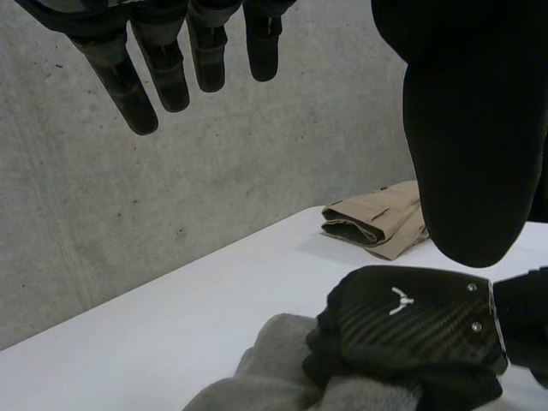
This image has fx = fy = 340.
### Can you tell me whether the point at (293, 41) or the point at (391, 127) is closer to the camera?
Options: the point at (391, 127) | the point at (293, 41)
the point at (293, 41)

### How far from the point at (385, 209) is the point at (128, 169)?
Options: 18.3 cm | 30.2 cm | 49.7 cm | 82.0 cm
49.7 cm

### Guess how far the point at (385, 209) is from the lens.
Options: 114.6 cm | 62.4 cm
62.4 cm

